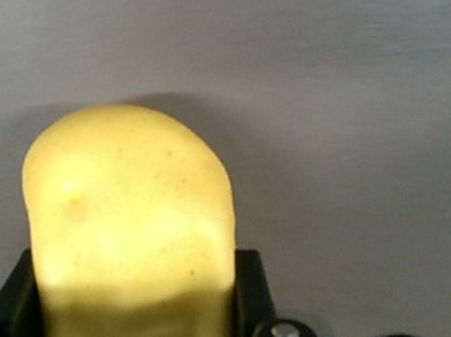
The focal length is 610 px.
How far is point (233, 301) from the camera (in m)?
0.14
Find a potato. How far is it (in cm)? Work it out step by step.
Location: (124, 189)
Edge pixels: (38, 284), (232, 270)
Apparent size = √((232 − 38)² + (284 − 270)²) = 195 px
True size ≈ 4.4 cm
Depth = focal length × true size / apparent size = 610 × 4.4 / 195 = 13.8 cm
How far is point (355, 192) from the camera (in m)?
0.17
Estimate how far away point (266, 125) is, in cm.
17.2
